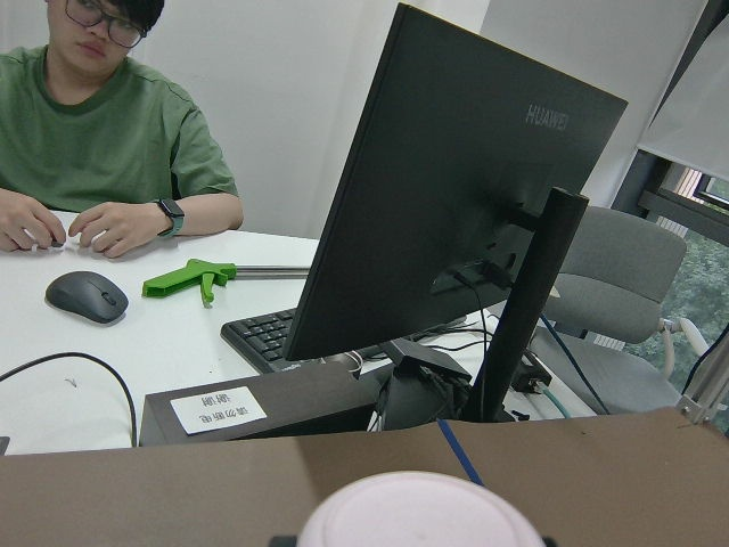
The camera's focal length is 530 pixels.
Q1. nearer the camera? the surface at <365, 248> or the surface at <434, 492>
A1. The surface at <434, 492>

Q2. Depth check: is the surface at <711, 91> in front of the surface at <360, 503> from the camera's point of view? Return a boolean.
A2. False

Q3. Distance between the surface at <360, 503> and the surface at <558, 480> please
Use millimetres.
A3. About 409 millimeters

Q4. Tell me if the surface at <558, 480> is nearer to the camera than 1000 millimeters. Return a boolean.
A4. True

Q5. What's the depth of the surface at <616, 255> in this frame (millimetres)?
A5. About 1824 millimeters

